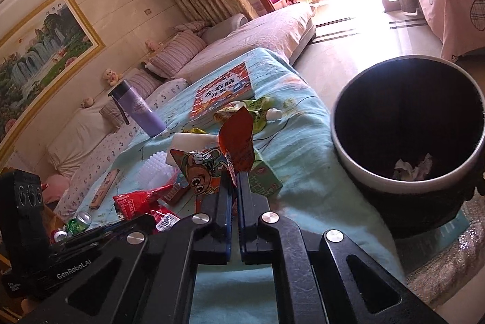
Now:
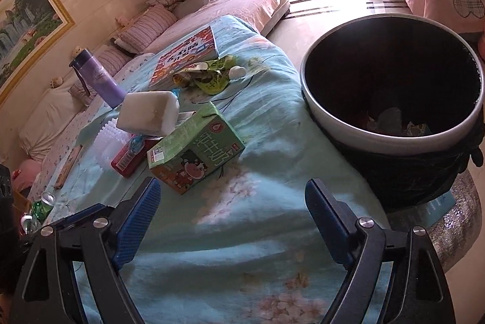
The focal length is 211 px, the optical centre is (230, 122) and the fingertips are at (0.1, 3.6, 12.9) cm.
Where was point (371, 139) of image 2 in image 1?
[386, 183]
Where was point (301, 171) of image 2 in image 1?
[329, 208]
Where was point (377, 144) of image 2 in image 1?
[392, 187]
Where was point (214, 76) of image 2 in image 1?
[253, 117]
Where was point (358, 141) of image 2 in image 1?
[376, 184]
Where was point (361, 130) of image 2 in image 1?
[380, 177]
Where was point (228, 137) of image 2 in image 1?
[269, 179]
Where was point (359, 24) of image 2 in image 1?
[383, 69]
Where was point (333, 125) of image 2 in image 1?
[357, 171]
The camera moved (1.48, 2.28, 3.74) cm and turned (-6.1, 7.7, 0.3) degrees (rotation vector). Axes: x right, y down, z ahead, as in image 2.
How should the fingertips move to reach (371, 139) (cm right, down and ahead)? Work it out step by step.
Same point in image 1: (386, 183)
Lens distortion: too large to triangulate
Depth by eye ≈ 11.6 cm
Right of the camera ≈ 9.2 cm
Down from the camera ≈ 1.1 cm
From the fingertips = (right, down, depth) - fingertips = (9.2, 1.1, 11.6) - (0.1, 3.6, 12.9) = (9.1, -2.5, -1.3) cm
Is that point where the fingertips would close? no
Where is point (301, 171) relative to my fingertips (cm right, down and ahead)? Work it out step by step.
Same point in image 1: (329, 208)
Lens distortion: too large to triangulate
Depth by eye ≈ 15.0 cm
Right of the camera ≈ 5.3 cm
Down from the camera ≈ 3.7 cm
From the fingertips = (right, down, depth) - fingertips = (5.3, 3.7, 15.0) - (0.1, 3.6, 12.9) = (5.2, 0.1, 2.1) cm
Is that point where the fingertips would close? no
